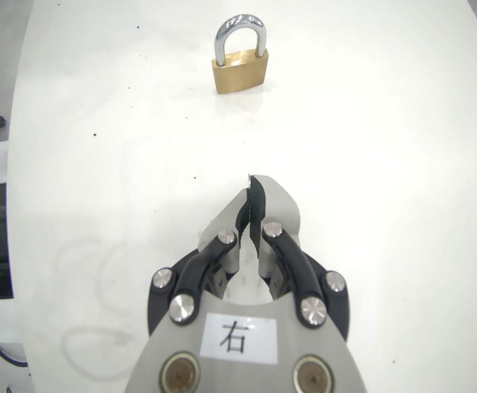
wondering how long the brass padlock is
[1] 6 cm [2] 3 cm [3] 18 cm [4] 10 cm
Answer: [1]
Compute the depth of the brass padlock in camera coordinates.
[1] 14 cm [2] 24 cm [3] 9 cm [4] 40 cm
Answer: [1]
